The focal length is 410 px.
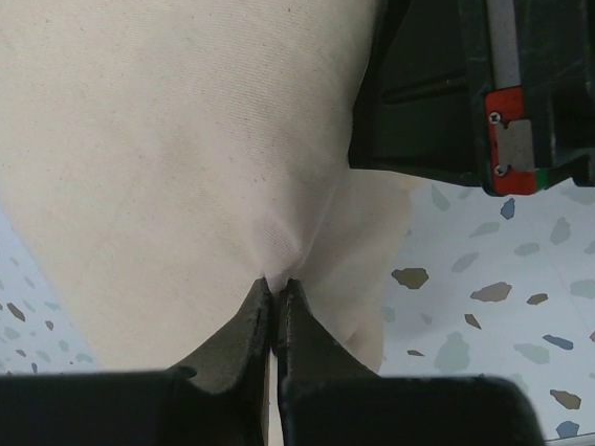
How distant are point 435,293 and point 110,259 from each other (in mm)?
169

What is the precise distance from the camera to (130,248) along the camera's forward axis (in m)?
0.171

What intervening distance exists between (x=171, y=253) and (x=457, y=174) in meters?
0.112

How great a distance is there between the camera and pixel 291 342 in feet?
0.292

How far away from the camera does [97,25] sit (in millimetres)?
145

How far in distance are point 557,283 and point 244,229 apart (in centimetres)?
16.9

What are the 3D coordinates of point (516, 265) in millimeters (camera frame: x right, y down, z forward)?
(114, 22, 209)

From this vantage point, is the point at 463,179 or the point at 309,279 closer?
the point at 463,179

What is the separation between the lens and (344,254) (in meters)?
0.151

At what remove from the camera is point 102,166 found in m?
0.164

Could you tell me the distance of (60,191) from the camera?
0.176 meters

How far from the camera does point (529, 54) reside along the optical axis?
6.5 cm

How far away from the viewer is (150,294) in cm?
17.7

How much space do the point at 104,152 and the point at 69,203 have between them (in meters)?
0.033

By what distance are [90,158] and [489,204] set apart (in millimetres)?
182

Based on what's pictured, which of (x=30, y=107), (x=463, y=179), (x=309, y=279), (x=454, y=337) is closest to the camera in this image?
(x=463, y=179)

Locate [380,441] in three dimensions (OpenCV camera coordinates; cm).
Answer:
(0.6, 1.6, 3.1)

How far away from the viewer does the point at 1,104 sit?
0.564 ft

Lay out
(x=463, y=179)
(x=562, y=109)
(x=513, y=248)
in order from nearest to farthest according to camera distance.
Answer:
(x=562, y=109), (x=463, y=179), (x=513, y=248)

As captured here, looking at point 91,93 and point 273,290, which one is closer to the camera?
point 273,290

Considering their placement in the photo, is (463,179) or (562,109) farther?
(463,179)

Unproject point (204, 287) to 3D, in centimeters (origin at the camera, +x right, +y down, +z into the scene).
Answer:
(-3.7, 2.5, 16.2)

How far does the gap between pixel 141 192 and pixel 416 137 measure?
10.4cm
